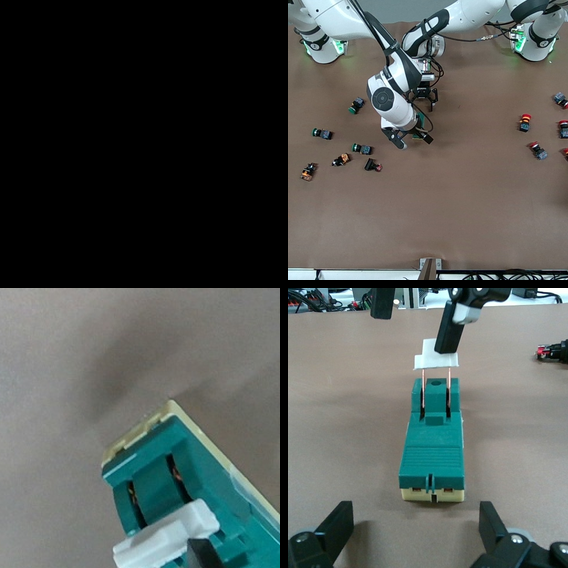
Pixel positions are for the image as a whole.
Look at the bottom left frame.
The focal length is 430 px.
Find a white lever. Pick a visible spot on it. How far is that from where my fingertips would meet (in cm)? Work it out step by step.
Where the fingertips would meet: at (59, 546), depth: about 16.4 cm
White lever: at (165, 538), depth: about 15.9 cm
Forward = object depth - fingertip depth = 15.9 - 16.4 = -0.5 cm
Right of the fingertips: about 4.0 cm
Down from the fingertips: about -0.5 cm
Straight-line distance = sqrt(forward^2 + right^2 + down^2) = sqrt((-0.5)^2 + 4.0^2 + (-0.5)^2) = 4.1 cm
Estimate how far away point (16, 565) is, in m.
0.251
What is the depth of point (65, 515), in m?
0.233
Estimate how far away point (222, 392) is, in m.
0.195
